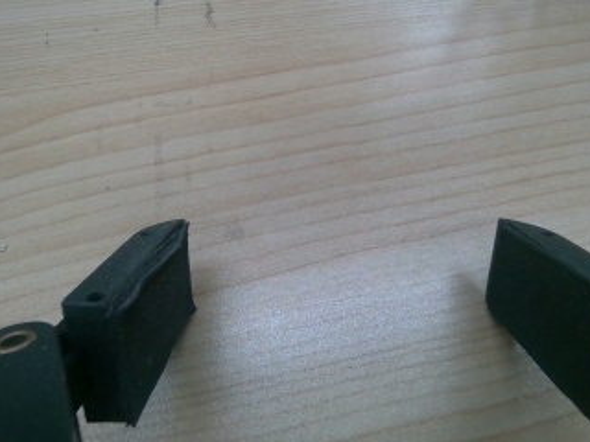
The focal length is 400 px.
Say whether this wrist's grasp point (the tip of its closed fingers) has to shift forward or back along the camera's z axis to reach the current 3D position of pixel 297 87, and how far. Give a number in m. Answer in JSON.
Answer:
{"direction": "forward", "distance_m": 0.028}

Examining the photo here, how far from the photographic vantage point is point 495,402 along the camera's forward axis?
94 mm

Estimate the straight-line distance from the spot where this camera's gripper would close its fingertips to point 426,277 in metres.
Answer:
0.027

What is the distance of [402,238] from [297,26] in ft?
0.317

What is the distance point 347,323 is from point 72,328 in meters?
0.064

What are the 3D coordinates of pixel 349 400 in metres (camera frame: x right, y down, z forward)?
(0.013, 0.043, 0.095)

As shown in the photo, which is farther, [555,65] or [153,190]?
[555,65]

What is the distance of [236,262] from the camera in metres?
0.111

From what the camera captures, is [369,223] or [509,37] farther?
[509,37]

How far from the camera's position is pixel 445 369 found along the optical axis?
0.320 feet

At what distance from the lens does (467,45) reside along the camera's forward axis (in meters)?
0.151

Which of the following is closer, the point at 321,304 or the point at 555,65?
the point at 321,304

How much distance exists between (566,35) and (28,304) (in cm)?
20.5

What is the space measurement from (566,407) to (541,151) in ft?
0.251

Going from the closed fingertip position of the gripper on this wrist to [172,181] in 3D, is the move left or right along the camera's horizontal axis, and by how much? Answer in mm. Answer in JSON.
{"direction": "left", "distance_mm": 48}

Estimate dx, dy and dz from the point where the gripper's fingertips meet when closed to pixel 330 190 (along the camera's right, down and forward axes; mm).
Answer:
(1, -17, 8)

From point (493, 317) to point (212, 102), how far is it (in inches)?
4.32

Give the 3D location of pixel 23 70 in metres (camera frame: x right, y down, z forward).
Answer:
(-0.101, -0.056, 0.148)

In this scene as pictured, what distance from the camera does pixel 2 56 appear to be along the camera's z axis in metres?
0.152

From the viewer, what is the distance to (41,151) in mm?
130

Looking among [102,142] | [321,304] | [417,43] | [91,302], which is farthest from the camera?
[417,43]

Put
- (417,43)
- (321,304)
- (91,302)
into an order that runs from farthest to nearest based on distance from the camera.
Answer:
1. (417,43)
2. (321,304)
3. (91,302)

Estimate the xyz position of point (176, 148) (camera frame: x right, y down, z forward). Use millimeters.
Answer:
(-38, -24, 129)

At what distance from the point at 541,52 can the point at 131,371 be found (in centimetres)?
17.0

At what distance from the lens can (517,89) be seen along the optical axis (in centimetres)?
14.0

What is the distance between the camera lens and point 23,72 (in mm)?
148

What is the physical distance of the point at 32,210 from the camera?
0.120 metres
